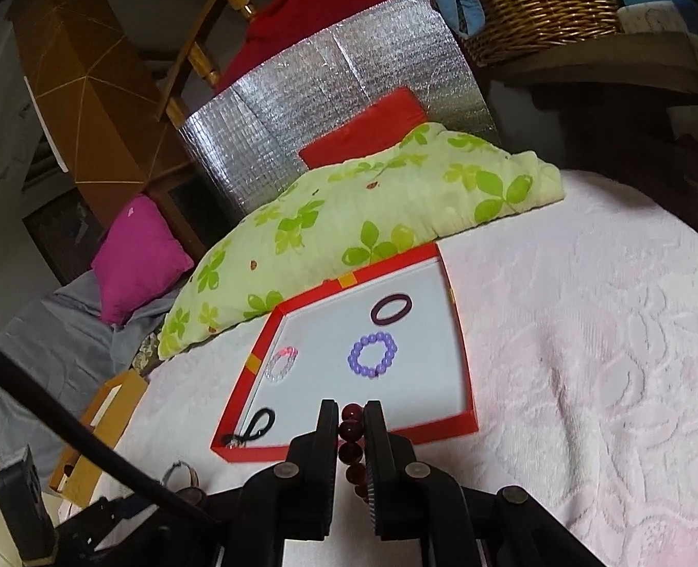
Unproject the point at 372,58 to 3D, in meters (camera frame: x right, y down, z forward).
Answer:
(0.072, -0.707, 0.804)

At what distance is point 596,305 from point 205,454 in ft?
1.553

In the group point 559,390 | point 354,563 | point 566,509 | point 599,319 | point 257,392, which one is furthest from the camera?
point 257,392

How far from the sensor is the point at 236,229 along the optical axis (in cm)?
69.1

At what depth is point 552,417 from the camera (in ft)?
0.591

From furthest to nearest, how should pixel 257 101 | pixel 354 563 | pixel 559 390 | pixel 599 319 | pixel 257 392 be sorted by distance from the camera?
pixel 257 101 > pixel 257 392 > pixel 599 319 > pixel 559 390 > pixel 354 563

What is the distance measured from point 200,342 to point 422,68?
978 millimetres

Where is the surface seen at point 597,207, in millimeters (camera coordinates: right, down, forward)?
(367, -128, 355)

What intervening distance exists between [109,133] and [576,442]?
138.4 cm

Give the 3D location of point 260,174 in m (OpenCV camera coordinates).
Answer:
(-0.321, -0.409, 1.087)

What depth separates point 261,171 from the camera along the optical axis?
108.0cm

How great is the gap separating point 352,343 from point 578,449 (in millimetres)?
264

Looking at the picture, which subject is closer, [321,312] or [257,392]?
[257,392]

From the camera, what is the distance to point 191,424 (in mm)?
394

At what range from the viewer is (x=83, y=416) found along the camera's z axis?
563 millimetres

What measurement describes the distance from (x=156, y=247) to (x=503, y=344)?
97.2 cm

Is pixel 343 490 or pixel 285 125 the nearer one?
pixel 343 490

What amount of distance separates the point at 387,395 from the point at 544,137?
1.007 m

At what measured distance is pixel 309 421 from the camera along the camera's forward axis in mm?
290

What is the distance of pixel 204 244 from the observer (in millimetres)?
1082

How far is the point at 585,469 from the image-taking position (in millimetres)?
132

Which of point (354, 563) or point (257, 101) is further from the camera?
point (257, 101)

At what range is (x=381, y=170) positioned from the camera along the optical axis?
53.9 cm
